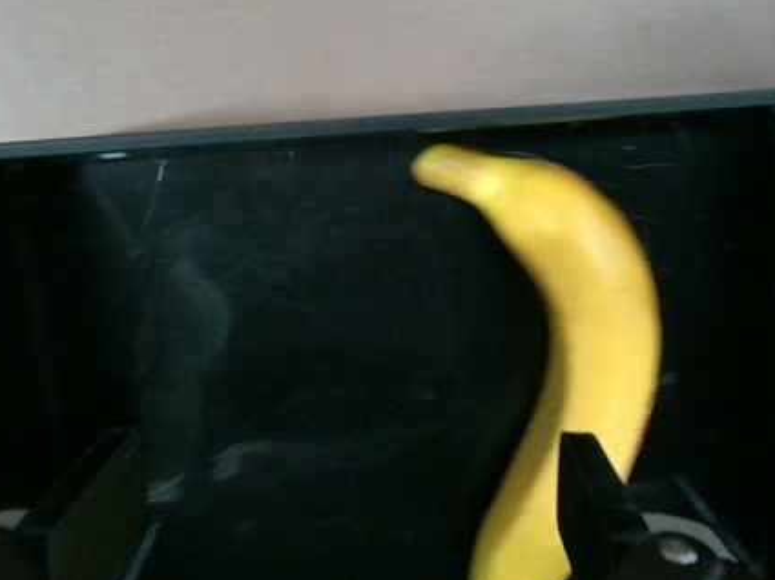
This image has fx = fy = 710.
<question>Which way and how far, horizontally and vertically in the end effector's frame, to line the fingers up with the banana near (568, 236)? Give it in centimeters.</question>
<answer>Right by 7.1 centimeters, up by 4.3 centimeters</answer>
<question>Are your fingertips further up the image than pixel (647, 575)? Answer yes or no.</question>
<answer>Yes</answer>
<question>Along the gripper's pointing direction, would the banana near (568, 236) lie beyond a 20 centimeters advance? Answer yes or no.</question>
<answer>No</answer>
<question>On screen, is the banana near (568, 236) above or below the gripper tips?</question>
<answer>Above</answer>
